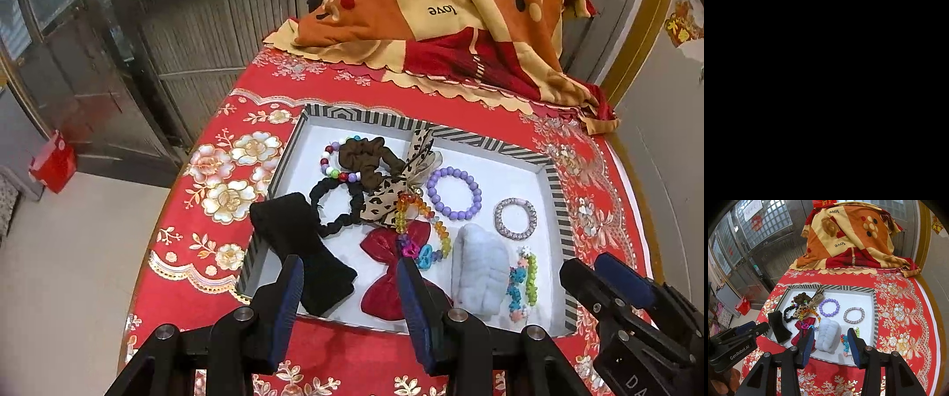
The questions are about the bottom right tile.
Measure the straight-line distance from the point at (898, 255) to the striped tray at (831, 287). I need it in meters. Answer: 0.661 m
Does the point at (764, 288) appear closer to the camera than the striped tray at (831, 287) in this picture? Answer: no
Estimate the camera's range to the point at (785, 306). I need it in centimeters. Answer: 34.1 cm
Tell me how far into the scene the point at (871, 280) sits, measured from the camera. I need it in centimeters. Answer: 34.4 cm
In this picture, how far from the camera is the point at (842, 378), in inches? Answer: 7.0 in
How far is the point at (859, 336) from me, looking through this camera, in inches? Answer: 9.0 in
